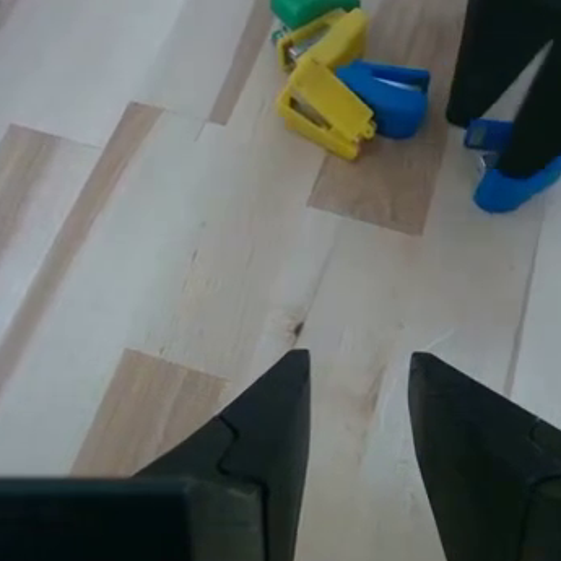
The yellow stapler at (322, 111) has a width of 0.9 in.
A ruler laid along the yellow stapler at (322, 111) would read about 1.5 in.
